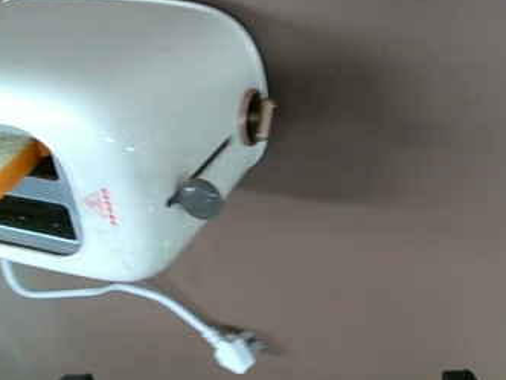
Input: Which way is the toaster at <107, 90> from the fingertips, left or right, and how far? A rough figure will do.
Output: Left 95 mm
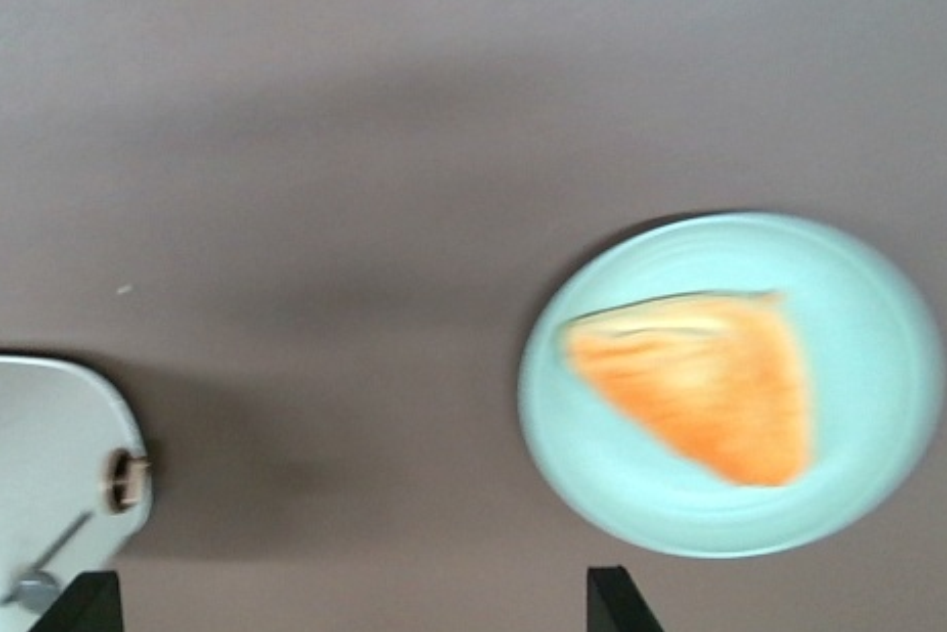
Input: Which way is the plate at <882, 316> from the fingertips, left or right, and how far? A rough figure will do.
Output: Right 245 mm
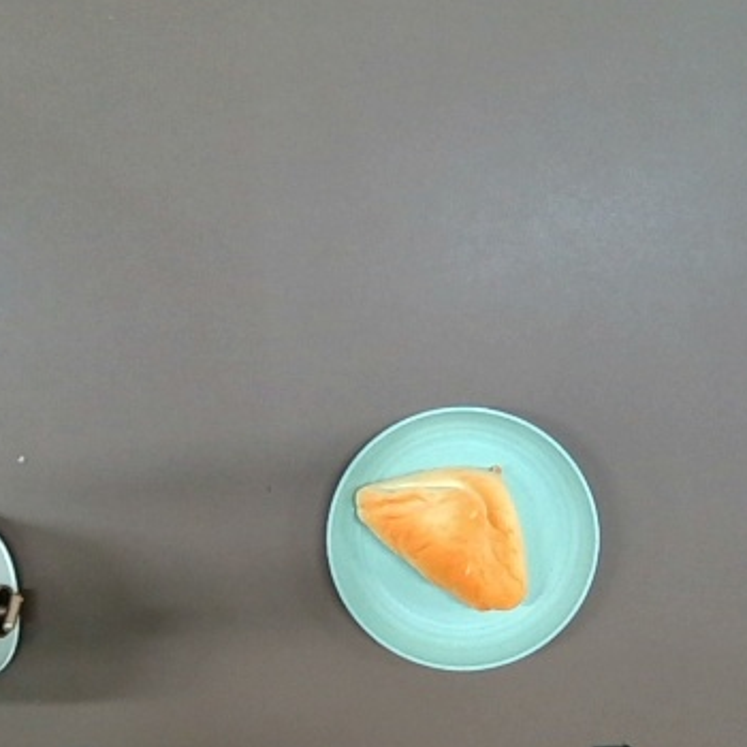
Input: Which way is the triangular pastry from the fingertips, left or right, and how far? A rough figure will do.
Output: Right 35 mm
